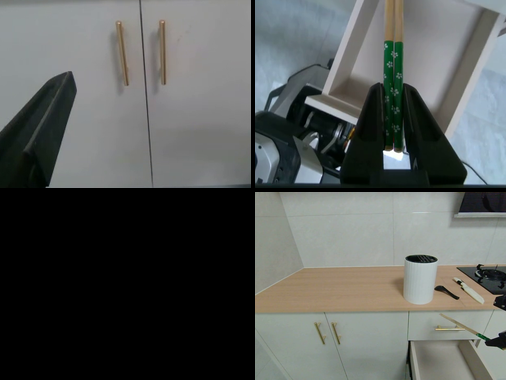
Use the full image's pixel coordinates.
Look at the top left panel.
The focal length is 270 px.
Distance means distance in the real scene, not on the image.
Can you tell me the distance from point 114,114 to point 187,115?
18.3 centimetres

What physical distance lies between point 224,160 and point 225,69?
1.084 feet

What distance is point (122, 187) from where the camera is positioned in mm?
874

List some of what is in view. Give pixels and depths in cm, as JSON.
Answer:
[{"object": "cabinet doors", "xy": [139, 80], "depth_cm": 59.5}]

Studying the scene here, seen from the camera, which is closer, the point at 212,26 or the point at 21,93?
the point at 212,26

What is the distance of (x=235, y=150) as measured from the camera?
73.4cm

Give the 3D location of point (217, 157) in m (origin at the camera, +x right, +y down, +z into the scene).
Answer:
(0.268, 0.185, 0.757)

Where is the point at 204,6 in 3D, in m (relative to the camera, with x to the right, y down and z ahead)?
(0.146, -0.160, 0.474)

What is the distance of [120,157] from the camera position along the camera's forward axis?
2.548ft

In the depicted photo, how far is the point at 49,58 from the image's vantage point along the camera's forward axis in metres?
0.57

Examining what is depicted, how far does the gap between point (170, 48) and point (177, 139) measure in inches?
11.19

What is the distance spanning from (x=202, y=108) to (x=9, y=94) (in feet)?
1.49

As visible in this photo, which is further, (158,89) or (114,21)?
(158,89)

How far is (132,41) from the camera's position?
53.3cm

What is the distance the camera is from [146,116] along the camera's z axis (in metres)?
0.67

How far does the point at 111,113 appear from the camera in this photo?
0.67 meters

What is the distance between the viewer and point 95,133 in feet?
2.35

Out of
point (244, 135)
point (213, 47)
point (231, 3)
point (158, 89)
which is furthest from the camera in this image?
point (244, 135)
